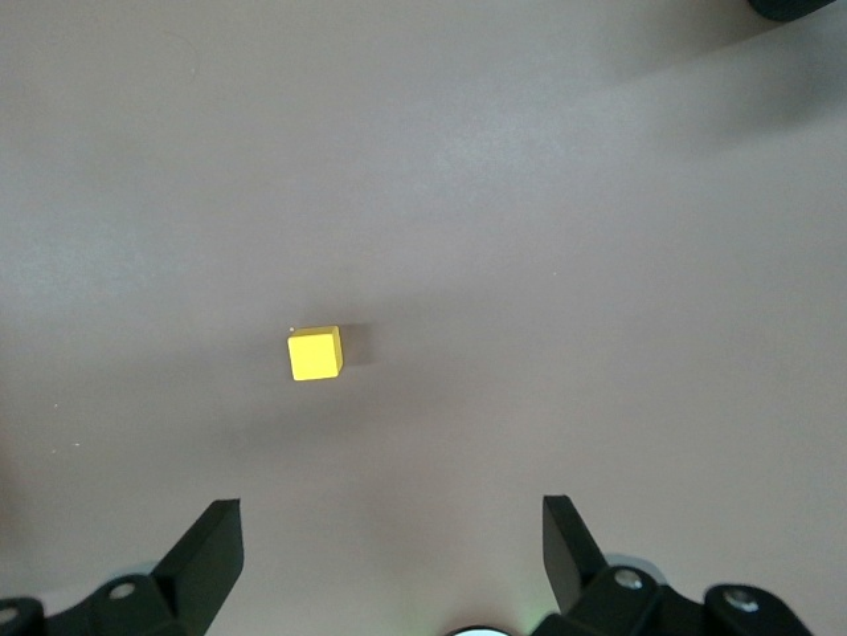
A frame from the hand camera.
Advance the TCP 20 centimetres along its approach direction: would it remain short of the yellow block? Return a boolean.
True
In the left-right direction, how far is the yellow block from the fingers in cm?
11 centimetres left
